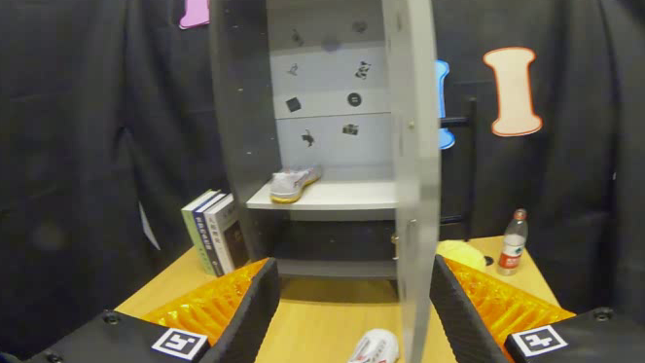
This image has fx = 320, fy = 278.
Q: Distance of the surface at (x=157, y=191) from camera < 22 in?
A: No
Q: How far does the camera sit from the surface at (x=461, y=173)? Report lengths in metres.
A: Close to 0.896 m.
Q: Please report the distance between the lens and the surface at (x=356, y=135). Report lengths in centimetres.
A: Maybe 83.9 cm.
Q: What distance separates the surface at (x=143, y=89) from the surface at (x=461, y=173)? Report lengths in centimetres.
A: The distance is about 111.4 cm.
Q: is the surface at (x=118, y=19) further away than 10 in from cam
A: Yes
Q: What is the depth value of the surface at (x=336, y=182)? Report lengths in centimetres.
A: The camera is 74.7 cm from the surface at (x=336, y=182).
